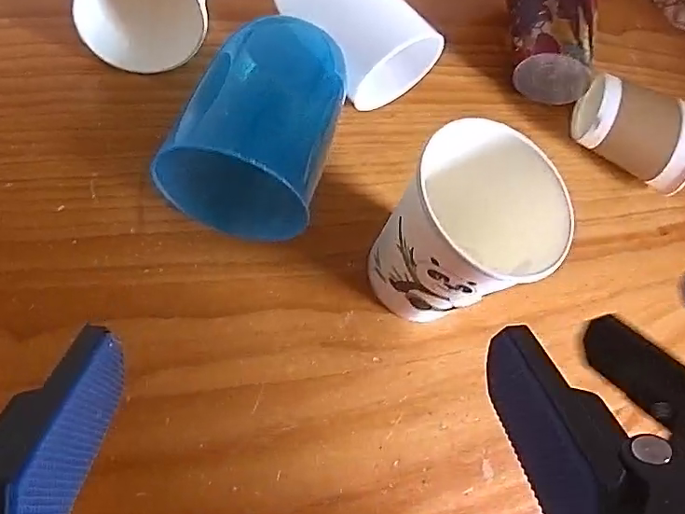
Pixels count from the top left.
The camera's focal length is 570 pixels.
> If tape were laid horizontally from the left edge of the picture, which would it reach only using more tape, the white cup at column 389, row 46 or the blue cup at column 233, row 118? Return JSON.
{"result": "the white cup"}
> Which way should the wrist shift in the image, right or left, to go from hovering above the white cup at column 389, row 46 to hovering above the blue cup at column 233, row 118? Return JSON.
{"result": "left"}
